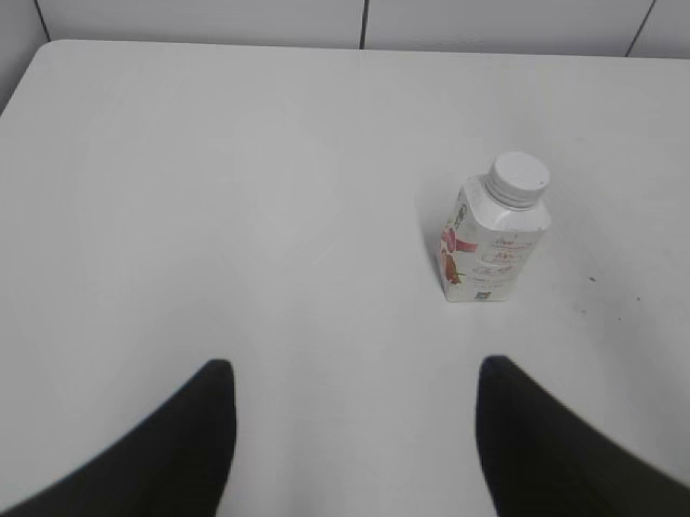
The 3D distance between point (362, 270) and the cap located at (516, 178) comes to 6 inches.
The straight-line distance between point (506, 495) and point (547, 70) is 26 inches.
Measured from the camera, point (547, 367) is 15 inches away.
